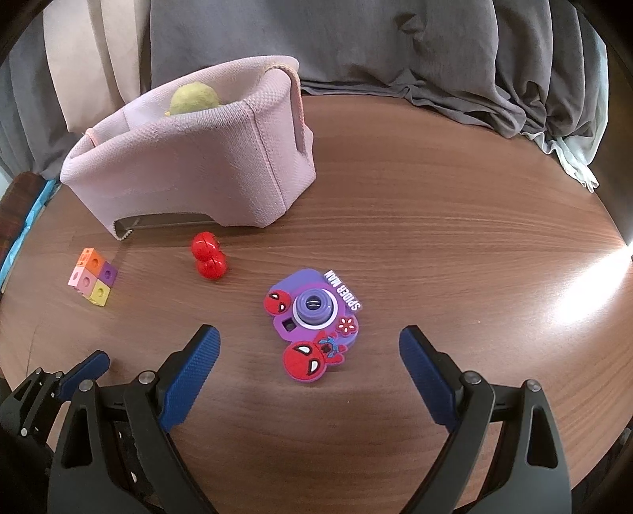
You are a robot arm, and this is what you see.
(1) Taking depth into account, what's the distance between the yellow-green plush at pixel (x=194, y=99) and the spot at (x=452, y=340)?
Solution: 10.4 in
(2) Please tell me the depth of the yellow-green plush at pixel (x=194, y=99) as seen from the camera.
Solution: 6.1 in
(3) How far off is the spot at (x=415, y=177) from whoever took this picture?
Solution: 8.6 in
(4) Please give distance of the spot at (x=141, y=221) from the spot at (x=415, y=177).
Solution: 11.5 in
(5) Give me the direct distance from the spot at (x=484, y=257) to the spot at (x=185, y=167).
Solution: 8.9 in
